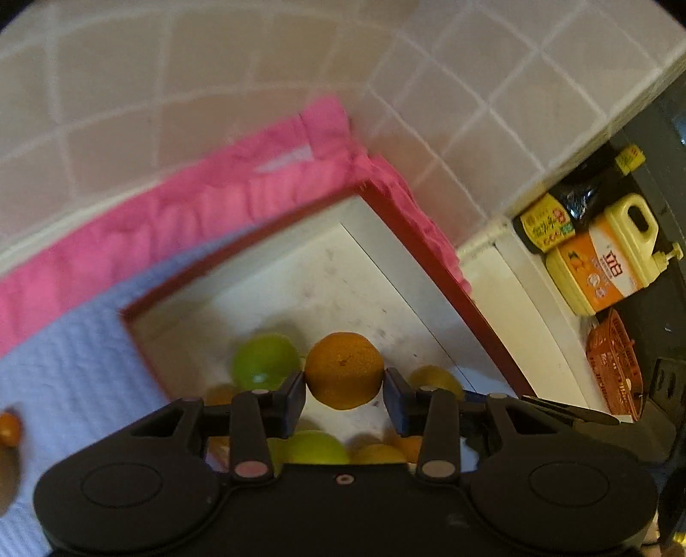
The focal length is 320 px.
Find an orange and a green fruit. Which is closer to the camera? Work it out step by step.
Orange: pixel (344, 366), depth ≈ 13.8 cm
Green fruit: pixel (268, 358), depth ≈ 18.5 cm
Compare the depths: 13.8 < 18.5
Closer to the camera: orange
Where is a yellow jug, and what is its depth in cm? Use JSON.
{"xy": [608, 262], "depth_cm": 37.4}
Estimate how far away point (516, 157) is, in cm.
21.8
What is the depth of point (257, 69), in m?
0.190
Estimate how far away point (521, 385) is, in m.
0.253
